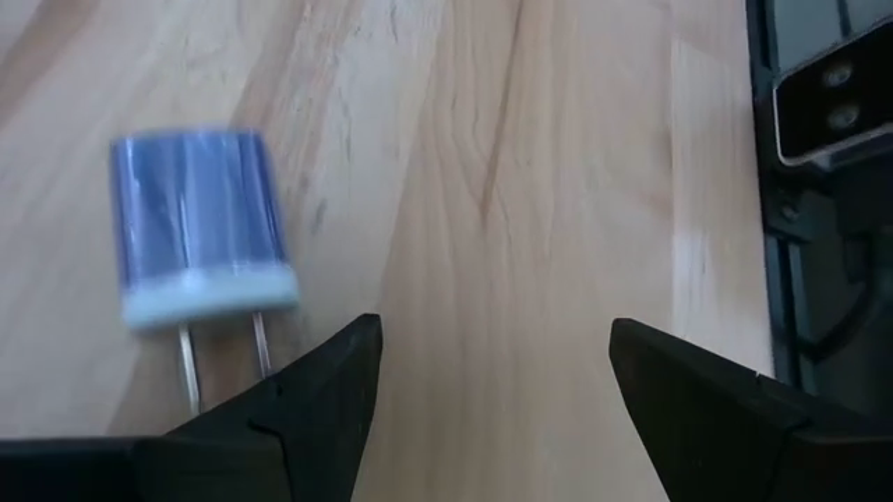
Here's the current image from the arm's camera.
Input: The small blue-purple plug adapter at <203, 229> sits on which side of the fingers, left or right?
Output: Left.
